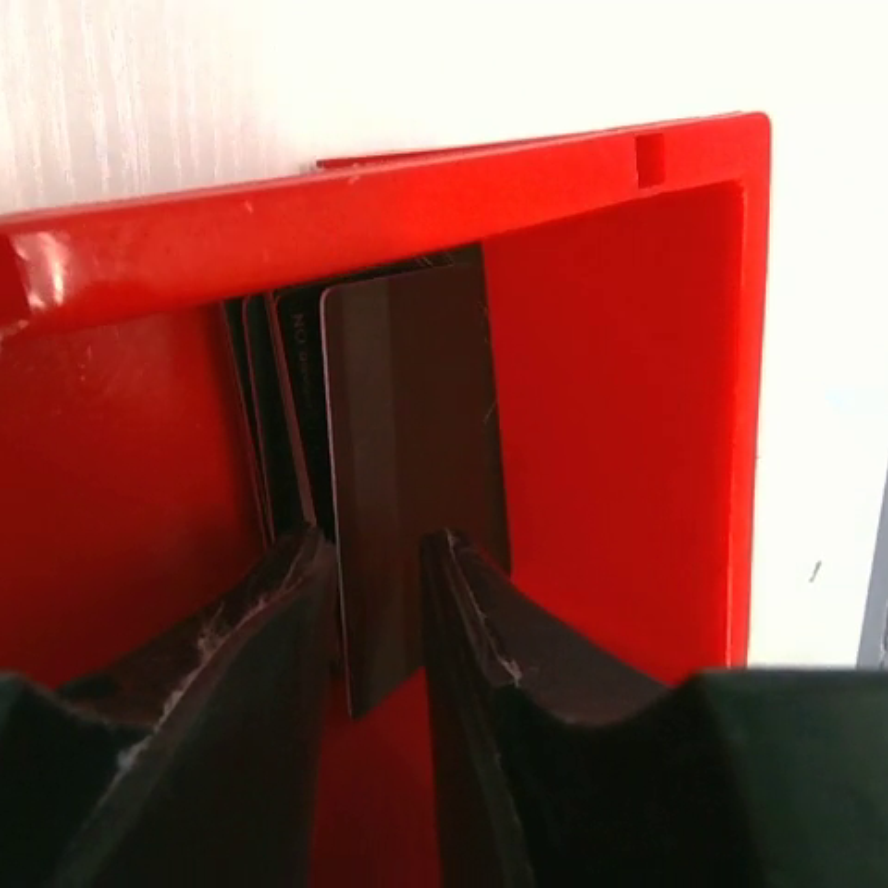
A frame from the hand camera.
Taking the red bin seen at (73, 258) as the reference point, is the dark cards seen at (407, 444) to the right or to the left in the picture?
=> Right.
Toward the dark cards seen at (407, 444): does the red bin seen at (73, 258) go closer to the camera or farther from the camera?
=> Farther.
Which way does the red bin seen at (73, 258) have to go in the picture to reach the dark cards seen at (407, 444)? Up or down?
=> Down.
